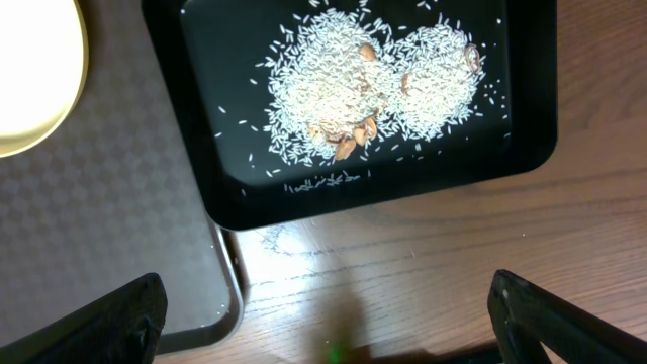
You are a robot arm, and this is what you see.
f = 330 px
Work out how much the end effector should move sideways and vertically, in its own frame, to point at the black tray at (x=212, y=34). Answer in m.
0.084 m left, 0.069 m up
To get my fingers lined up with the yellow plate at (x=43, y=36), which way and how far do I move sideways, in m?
0.207 m left
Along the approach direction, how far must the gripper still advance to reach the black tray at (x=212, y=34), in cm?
20.2 cm
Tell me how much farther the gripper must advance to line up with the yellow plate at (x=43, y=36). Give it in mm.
191 mm
